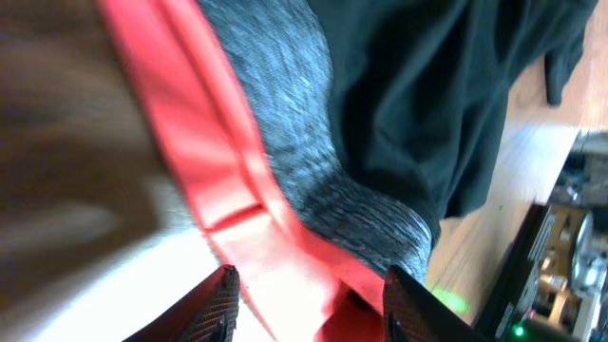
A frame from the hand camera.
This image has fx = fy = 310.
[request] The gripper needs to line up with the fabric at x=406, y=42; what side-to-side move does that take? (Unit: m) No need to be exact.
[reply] Estimate: 0.05 metres right.
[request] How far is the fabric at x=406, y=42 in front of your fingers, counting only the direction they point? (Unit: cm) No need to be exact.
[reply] About 11 centimetres along the axis.
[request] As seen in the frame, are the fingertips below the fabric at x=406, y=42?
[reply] Yes.
